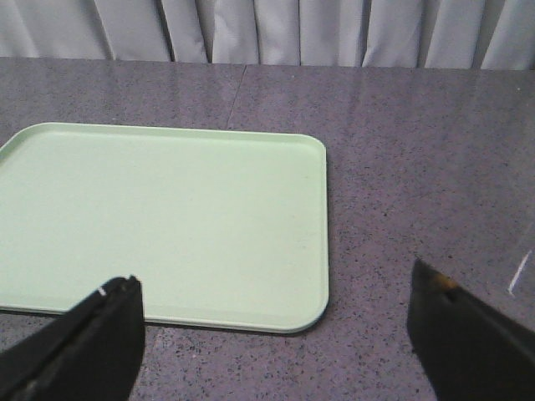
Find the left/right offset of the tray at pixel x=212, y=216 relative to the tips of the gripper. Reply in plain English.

The left/right gap between the gripper fingers and the tray measures 55mm to the left.

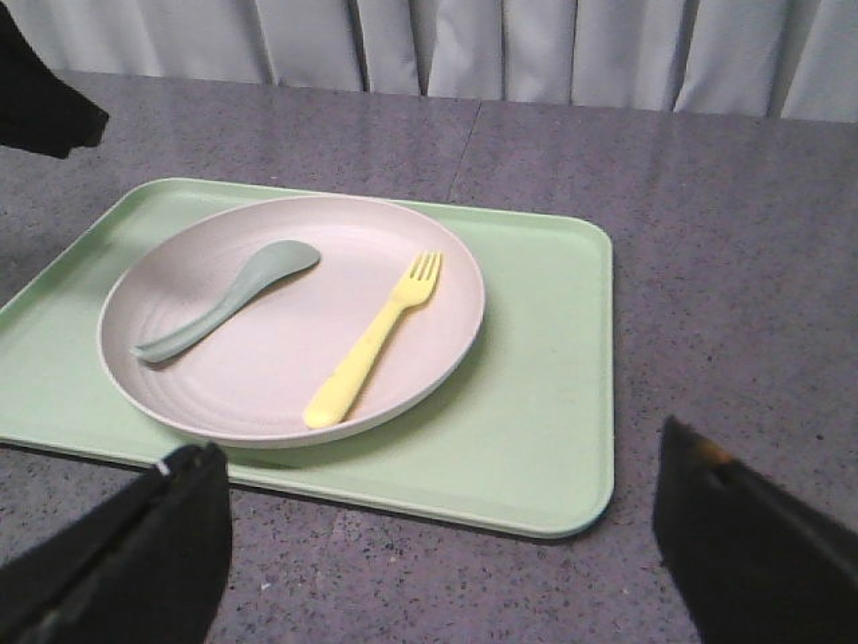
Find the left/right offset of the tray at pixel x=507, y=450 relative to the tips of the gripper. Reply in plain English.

The left/right gap between the gripper fingers and the tray measures 38mm to the right.

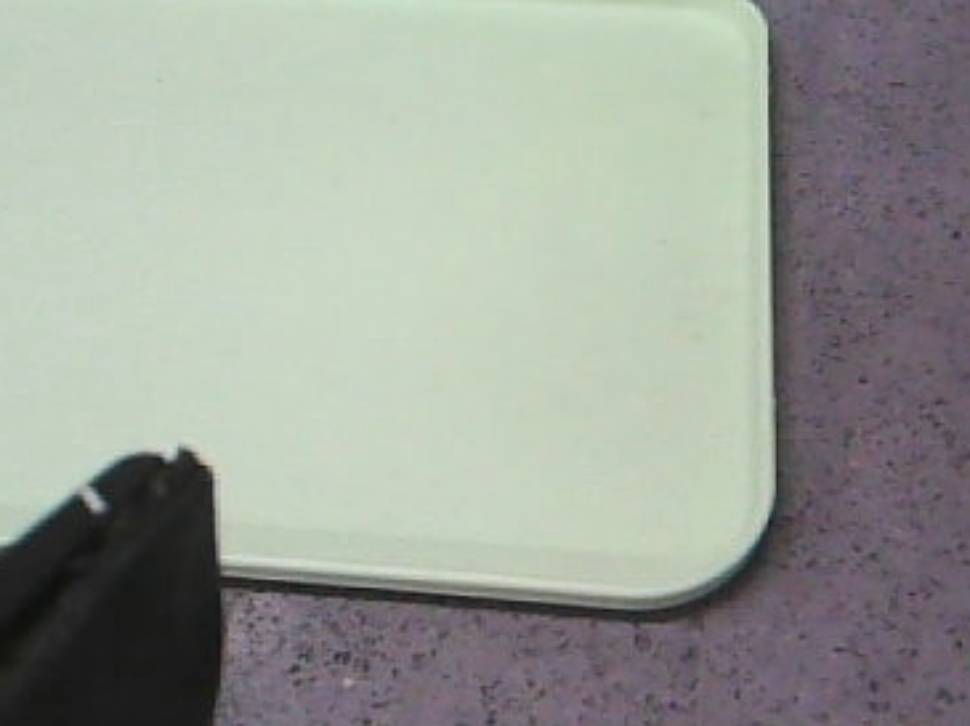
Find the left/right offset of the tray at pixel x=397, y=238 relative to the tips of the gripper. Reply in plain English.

The left/right gap between the gripper fingers and the tray measures 59mm to the left.

